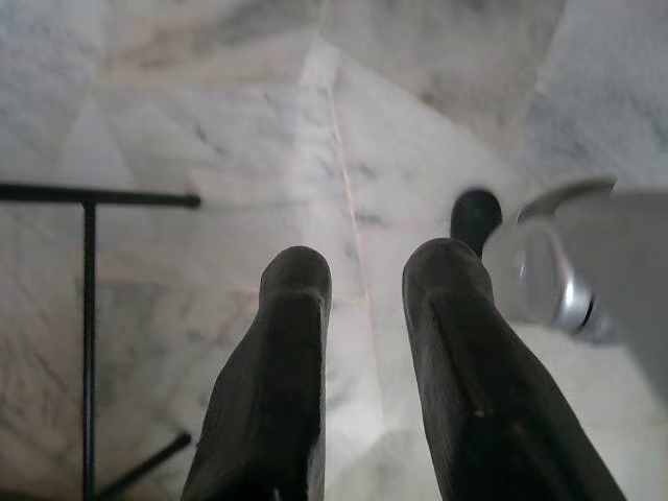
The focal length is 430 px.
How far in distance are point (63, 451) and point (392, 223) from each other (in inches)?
30.32

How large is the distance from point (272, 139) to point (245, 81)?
90 mm

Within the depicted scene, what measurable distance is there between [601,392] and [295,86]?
24.08 inches

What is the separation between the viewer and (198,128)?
2.065 ft

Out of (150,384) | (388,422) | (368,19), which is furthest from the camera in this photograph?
(150,384)

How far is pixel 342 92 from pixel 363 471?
57.4cm

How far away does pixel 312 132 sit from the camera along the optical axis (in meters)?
0.605

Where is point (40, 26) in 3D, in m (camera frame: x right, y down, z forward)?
(-0.455, -0.342, 0.649)

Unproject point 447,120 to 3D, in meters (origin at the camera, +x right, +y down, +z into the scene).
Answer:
(0.149, -0.176, 0.578)

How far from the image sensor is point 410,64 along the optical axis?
0.575m

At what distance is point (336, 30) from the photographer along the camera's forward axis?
582 millimetres

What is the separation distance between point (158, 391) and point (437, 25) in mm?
720

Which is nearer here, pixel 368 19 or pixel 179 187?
pixel 368 19

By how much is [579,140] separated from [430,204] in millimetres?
210

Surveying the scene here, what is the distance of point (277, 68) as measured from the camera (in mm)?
600

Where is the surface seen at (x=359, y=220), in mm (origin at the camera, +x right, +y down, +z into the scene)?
(32, -42, 612)

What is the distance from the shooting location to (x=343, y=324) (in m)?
0.636

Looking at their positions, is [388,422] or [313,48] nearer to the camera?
[313,48]

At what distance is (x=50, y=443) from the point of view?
0.815 m

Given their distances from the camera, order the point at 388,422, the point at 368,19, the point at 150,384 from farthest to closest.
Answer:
the point at 150,384, the point at 388,422, the point at 368,19

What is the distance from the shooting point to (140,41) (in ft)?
2.050

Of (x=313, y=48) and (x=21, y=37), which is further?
(x=21, y=37)

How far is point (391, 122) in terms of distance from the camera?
588 mm
